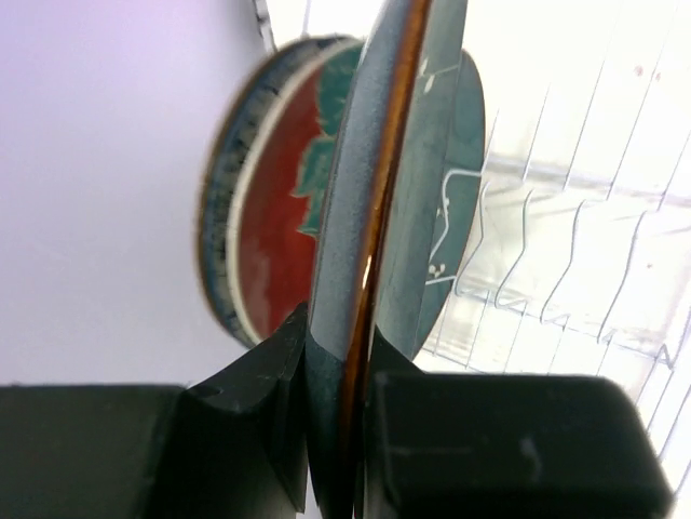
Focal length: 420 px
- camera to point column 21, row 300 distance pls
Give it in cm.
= 26
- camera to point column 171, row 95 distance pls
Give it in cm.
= 37
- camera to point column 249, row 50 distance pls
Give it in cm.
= 46
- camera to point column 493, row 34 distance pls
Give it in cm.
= 33
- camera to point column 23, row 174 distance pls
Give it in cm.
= 27
